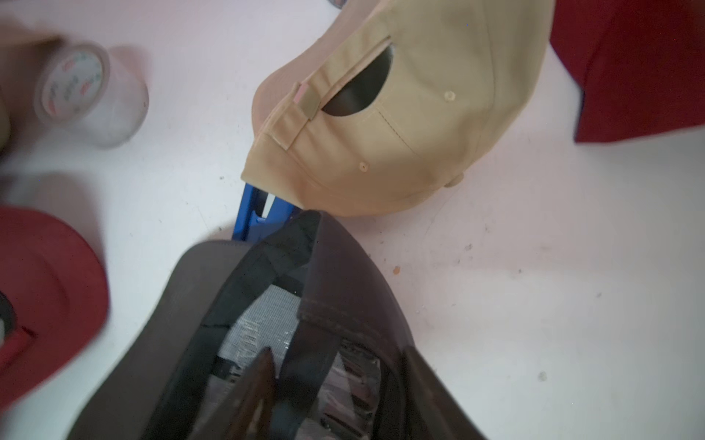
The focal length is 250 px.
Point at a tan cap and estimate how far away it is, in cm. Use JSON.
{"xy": [365, 162], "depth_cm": 22.3}
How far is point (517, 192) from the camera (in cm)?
21.5
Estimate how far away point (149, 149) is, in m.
0.294
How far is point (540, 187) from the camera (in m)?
0.213
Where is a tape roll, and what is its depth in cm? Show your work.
Position in the image: (96, 107)
Edges: (76, 135), (110, 55)
Size in the image = sqrt((110 - 76)**2 + (135 - 55)**2) = 87 px
Physical size ~ 9.1 cm
Depth = focal length * physical size / size in the image = 250 * 9.1 / 87 = 26.1 cm
